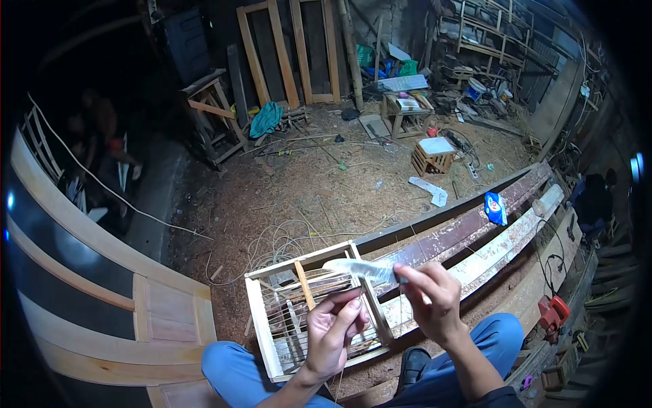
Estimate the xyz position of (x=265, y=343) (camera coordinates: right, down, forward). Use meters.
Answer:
(-0.107, 0.237, 0.294)

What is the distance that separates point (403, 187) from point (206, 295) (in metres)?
1.632

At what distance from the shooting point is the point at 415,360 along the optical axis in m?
0.481

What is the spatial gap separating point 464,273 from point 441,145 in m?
1.102

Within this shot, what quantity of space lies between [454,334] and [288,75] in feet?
8.499

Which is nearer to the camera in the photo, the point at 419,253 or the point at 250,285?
the point at 250,285

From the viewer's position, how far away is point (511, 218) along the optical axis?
124.1 cm

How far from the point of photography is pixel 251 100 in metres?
2.183

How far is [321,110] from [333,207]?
1.276 meters

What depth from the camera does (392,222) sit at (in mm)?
1392

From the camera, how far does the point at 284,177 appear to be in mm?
1707

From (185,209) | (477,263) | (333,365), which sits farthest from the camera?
(185,209)

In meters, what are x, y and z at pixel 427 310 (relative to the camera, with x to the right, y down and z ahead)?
(0.131, 0.135, 0.225)

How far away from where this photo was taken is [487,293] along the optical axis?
2.864 ft

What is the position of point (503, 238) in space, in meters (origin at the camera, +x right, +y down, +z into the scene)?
(0.793, 0.140, 0.682)

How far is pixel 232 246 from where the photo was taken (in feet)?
4.544

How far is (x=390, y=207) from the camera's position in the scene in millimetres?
1472

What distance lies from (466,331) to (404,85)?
8.636 feet

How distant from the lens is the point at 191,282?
103.9cm

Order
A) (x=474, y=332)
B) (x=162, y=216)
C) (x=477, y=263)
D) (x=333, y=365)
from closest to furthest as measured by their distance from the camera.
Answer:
(x=333, y=365), (x=474, y=332), (x=477, y=263), (x=162, y=216)

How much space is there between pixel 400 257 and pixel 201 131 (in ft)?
6.456

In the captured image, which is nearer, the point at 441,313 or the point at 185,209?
the point at 441,313
